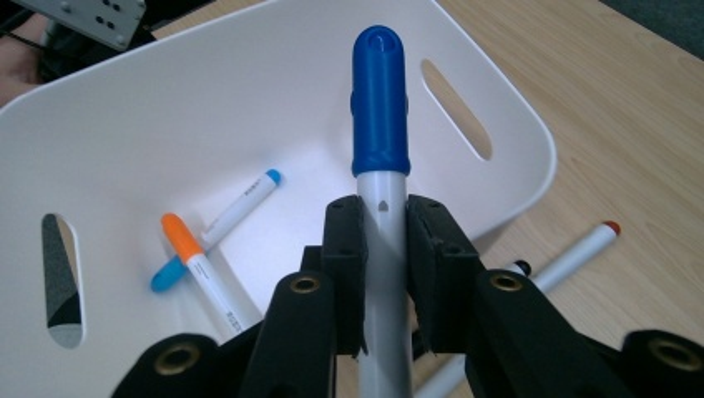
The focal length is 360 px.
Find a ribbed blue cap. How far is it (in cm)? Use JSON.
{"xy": [379, 125], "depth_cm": 10.8}
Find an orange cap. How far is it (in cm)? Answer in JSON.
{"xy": [181, 236], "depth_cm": 27.7}
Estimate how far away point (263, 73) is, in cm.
25.7
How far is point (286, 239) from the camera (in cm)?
30.2
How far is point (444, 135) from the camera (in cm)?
25.4
